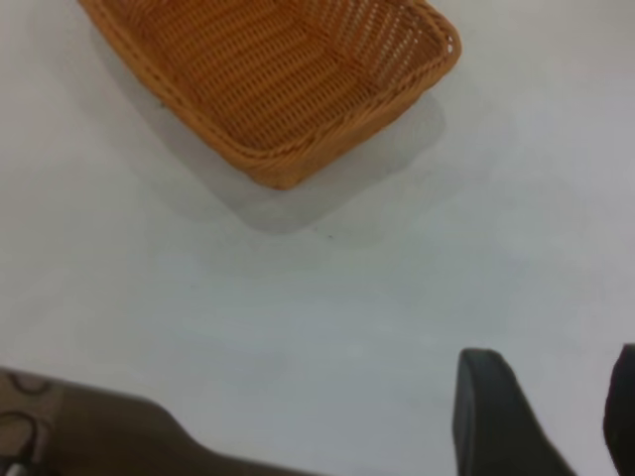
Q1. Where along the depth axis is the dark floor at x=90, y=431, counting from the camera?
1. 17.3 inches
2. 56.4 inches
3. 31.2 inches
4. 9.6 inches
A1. 2

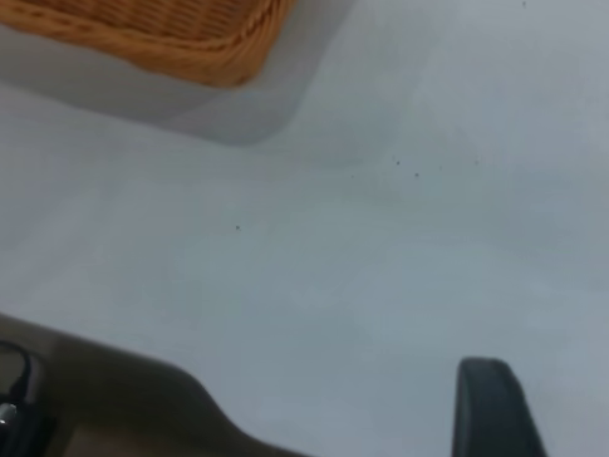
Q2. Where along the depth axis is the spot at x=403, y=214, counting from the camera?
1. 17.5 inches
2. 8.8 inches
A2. 1

